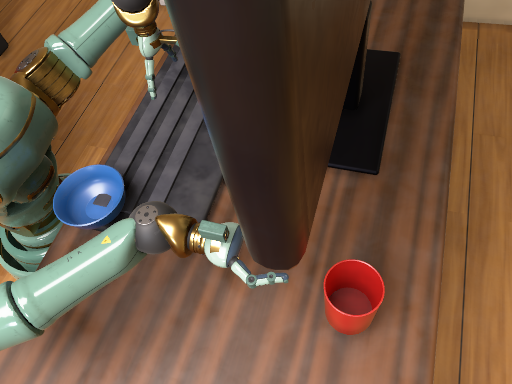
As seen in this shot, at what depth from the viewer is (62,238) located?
75.7cm

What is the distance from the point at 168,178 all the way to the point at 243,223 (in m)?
0.44

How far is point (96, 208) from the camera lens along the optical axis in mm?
752

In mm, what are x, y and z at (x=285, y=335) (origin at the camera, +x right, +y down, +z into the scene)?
(43, 211, 619)

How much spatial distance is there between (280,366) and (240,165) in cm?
42.1

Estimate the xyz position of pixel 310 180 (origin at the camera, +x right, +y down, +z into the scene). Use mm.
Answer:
(47, -10, 362)

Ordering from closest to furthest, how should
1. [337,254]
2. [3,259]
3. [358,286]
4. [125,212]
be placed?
[358,286], [337,254], [125,212], [3,259]

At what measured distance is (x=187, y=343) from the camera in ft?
2.07

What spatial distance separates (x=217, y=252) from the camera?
490 millimetres

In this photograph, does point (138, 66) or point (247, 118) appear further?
point (138, 66)

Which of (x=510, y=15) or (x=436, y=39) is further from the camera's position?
(x=510, y=15)

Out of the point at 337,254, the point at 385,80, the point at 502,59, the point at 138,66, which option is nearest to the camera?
the point at 337,254

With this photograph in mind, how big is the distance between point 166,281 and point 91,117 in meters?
1.49

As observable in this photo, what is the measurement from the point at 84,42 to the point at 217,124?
69.4cm

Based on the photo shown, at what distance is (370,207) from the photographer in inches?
28.09

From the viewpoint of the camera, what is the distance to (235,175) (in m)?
0.29

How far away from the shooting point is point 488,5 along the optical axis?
188.8 centimetres

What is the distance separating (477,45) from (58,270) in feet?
6.58

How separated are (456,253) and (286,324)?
983 mm

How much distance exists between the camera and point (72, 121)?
1950 mm

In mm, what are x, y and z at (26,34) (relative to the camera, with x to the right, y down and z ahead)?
(-1292, -886, 2371)

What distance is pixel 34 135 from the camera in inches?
28.93

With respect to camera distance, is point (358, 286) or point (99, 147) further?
point (99, 147)
